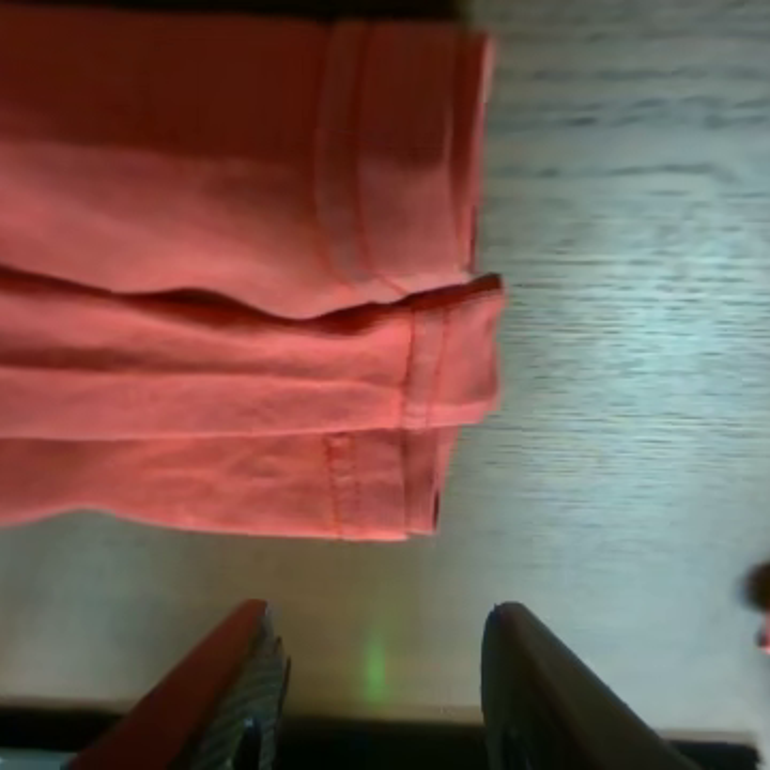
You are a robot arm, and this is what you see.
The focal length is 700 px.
the red cloth near x=93, y=287 alignment move from the tool axis - left: 58 mm, then up: 31 mm
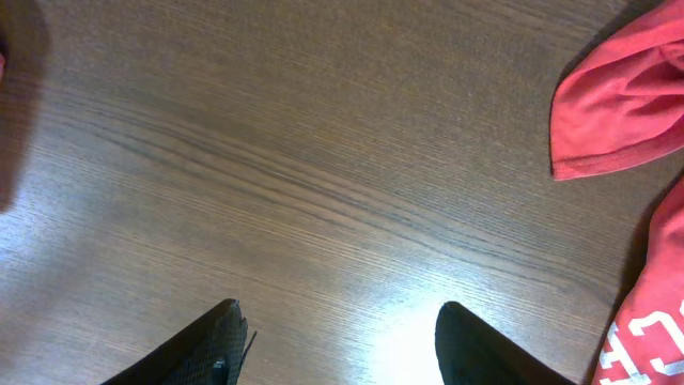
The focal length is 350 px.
the red cloth near x=618, y=101 alignment move from the tool axis - right: 196 mm, then up: 29 mm
